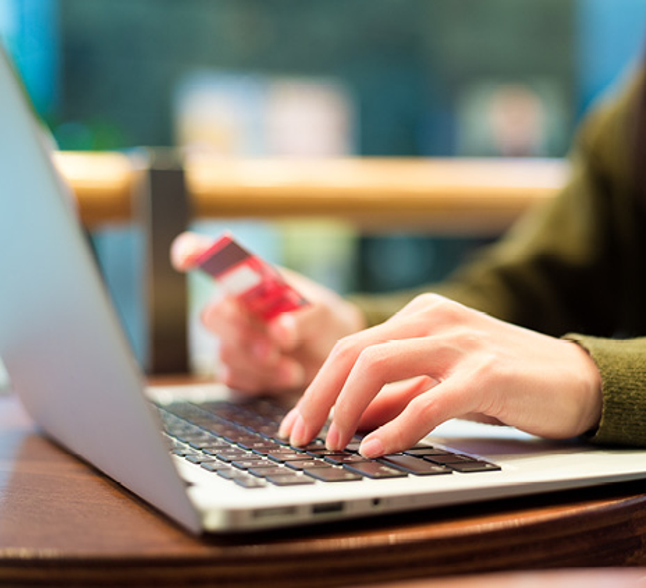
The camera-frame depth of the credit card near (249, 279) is 867 mm.
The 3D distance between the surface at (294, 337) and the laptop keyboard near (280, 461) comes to 289 mm.
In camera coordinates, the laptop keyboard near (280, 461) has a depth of 663 mm.
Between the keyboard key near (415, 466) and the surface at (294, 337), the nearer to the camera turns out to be the keyboard key near (415, 466).
